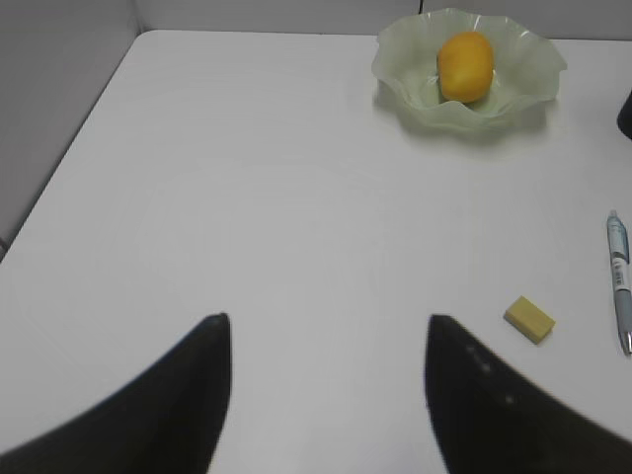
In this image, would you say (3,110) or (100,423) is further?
(3,110)

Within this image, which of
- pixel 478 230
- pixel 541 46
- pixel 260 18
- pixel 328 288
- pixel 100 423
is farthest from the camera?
pixel 260 18

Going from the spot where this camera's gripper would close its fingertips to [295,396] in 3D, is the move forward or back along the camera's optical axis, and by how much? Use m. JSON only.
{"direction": "forward", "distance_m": 0.232}

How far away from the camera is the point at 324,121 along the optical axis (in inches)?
22.09

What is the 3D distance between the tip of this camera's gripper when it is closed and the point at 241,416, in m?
0.253

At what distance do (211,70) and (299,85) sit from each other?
4.73 inches

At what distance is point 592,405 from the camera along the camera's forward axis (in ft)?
1.135

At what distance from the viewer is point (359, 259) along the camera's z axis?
0.432m

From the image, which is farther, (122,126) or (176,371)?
(122,126)

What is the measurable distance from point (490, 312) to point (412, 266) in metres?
0.073

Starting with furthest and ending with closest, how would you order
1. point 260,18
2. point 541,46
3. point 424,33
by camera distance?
1. point 260,18
2. point 424,33
3. point 541,46

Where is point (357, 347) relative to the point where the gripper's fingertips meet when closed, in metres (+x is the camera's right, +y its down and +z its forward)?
(0.030, 0.063, 0.257)

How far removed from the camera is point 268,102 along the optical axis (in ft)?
1.930

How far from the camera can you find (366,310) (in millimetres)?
397

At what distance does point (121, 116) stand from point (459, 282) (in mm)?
422

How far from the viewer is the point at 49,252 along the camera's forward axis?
441 mm

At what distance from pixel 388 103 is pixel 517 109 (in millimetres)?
146

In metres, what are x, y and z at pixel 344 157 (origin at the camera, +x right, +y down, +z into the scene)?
(0.030, -0.067, 0.521)

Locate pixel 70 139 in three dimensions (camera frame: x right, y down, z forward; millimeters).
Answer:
(-272, -89, 543)

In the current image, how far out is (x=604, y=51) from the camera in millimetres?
651

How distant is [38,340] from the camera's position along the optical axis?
0.384 meters

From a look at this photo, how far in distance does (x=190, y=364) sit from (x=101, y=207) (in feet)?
1.408

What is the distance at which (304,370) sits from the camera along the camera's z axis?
1.197ft

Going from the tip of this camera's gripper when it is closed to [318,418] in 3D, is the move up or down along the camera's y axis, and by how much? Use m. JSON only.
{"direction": "down", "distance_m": 0.104}

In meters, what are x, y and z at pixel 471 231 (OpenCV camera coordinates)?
(0.144, 0.011, 0.451)

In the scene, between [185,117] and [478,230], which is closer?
[478,230]

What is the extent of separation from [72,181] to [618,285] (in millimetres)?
515
